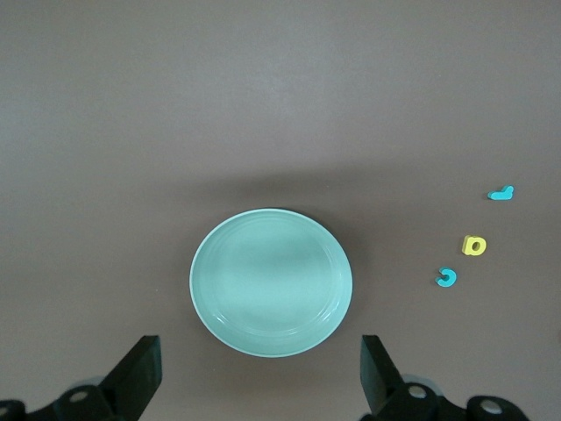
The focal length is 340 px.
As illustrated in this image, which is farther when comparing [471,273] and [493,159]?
[471,273]

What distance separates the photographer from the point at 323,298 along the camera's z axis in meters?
0.434

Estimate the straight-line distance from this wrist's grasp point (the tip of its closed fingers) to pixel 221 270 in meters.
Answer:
0.273

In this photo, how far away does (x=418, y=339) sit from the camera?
1.501 ft

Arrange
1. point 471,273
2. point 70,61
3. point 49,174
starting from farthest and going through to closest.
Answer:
point 471,273 > point 49,174 > point 70,61

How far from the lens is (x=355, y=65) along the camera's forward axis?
1.225 feet

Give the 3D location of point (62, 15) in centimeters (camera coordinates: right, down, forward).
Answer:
(-23.8, -21.5, 36.4)

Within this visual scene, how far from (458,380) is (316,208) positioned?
32.3 cm

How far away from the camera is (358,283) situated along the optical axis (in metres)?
0.438

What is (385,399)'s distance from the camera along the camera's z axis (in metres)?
0.114

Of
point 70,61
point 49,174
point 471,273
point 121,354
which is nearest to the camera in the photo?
point 70,61

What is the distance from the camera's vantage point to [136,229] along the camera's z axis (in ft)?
1.385

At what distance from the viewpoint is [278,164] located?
15.79 inches

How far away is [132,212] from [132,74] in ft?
0.524

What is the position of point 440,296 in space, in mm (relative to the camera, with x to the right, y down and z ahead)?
(205, 108, 441)

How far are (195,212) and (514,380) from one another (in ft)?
1.623

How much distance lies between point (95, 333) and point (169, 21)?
406 mm

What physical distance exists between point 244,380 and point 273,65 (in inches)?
16.27

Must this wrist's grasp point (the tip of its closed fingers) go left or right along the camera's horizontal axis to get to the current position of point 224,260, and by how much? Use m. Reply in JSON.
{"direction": "left", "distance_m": 0.063}

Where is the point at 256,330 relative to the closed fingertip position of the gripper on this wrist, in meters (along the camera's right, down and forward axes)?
(-0.025, 0.090, 0.283)

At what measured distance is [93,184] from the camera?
0.409m

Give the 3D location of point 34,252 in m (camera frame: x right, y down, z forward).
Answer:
(-0.318, 0.048, 0.431)

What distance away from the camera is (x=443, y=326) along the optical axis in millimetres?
452

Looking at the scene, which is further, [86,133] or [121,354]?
[121,354]

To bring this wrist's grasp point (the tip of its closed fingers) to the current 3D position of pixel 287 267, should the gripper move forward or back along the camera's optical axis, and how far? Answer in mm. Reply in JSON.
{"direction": "forward", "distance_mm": 264}

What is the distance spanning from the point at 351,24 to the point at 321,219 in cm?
21.9
